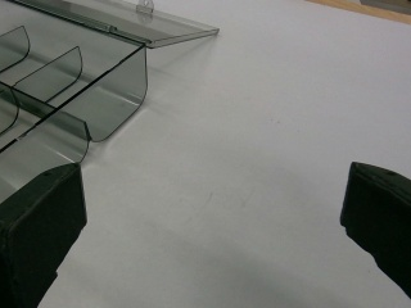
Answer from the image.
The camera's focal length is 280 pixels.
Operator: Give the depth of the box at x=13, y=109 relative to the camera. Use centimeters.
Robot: 17.8cm.
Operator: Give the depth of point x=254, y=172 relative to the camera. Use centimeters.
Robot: 17.0cm.
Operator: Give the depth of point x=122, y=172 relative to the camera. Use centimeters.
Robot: 16.1cm.
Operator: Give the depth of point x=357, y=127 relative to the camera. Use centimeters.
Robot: 20.5cm.
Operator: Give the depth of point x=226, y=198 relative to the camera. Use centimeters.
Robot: 15.6cm.
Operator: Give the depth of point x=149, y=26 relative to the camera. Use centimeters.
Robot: 28.0cm.
